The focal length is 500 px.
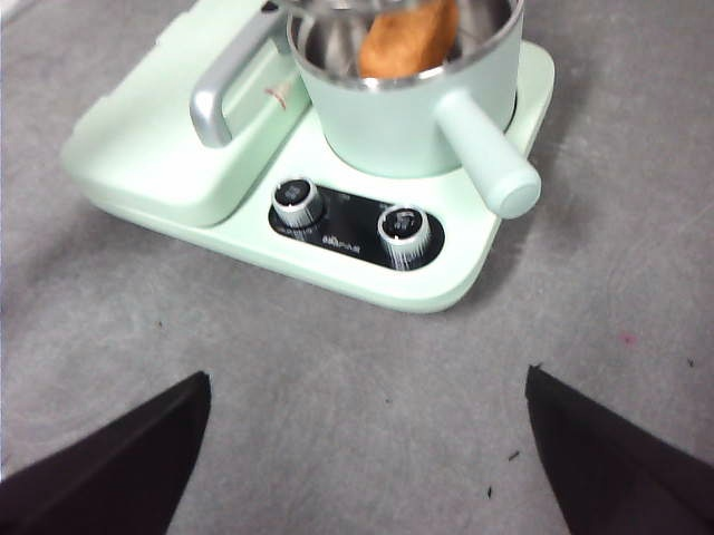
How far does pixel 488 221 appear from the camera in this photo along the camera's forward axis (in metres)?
0.336

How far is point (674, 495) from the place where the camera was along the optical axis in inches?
2.80

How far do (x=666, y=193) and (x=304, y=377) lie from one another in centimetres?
30.5

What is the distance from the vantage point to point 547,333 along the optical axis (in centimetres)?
34.4

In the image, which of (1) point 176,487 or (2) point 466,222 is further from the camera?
(2) point 466,222

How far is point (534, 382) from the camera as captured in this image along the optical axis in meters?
0.118

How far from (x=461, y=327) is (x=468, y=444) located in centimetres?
8.0

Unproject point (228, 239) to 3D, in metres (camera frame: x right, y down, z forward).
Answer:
(-0.102, -0.020, 0.373)

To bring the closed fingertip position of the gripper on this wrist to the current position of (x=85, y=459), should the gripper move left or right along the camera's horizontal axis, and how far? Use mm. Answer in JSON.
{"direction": "left", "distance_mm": 46}

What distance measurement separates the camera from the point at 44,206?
1.704 ft

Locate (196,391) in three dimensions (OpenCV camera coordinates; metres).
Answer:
(-0.038, 0.029, 0.115)

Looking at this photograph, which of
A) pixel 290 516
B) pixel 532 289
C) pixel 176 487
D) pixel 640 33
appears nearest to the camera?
pixel 176 487

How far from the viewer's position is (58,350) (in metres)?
0.418

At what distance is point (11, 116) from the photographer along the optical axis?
24.57 inches

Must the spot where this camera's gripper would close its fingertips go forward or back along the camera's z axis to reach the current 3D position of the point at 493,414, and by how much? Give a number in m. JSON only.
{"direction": "forward", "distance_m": 0.200}

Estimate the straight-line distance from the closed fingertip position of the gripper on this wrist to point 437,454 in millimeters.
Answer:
218

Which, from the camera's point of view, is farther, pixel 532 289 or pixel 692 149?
pixel 692 149

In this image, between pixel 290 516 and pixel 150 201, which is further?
pixel 150 201

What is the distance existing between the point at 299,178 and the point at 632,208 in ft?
0.821

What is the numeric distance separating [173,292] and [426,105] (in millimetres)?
262

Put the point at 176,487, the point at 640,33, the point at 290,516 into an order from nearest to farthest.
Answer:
1. the point at 176,487
2. the point at 290,516
3. the point at 640,33

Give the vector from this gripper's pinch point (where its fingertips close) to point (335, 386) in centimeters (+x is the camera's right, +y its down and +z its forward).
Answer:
(-2.3, 5.5, 23.1)

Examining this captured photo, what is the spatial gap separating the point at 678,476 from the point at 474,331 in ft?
0.925

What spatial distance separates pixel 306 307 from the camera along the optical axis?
1.292 feet

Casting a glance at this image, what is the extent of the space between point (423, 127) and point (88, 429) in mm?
324

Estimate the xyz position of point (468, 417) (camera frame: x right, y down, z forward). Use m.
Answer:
(0.066, 0.098, 0.325)

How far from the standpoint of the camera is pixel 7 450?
0.377m
